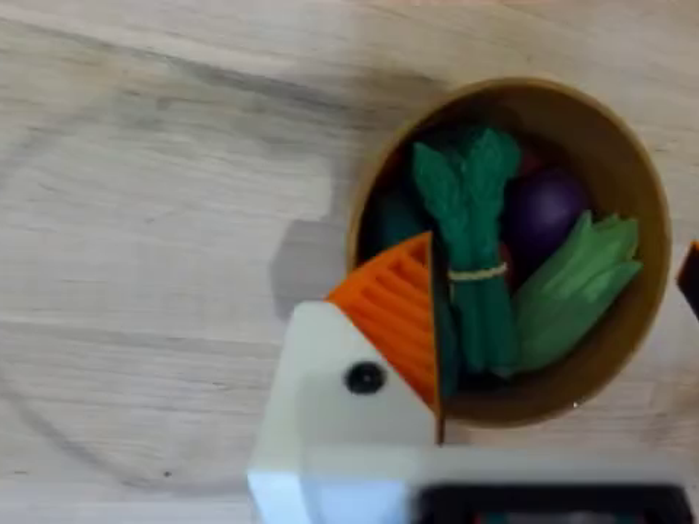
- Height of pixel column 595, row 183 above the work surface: 3.0 inches.
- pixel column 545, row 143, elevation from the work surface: 2.6 inches.
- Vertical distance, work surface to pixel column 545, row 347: 3.2 inches.
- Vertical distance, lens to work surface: 11.7 inches.
